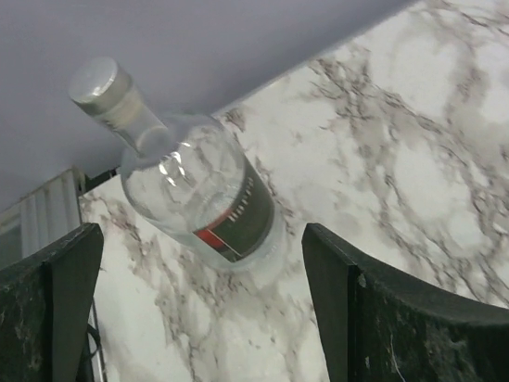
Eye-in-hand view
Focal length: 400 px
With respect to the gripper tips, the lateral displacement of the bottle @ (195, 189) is 0.011 m to the left.
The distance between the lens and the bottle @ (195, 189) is 0.279 m.
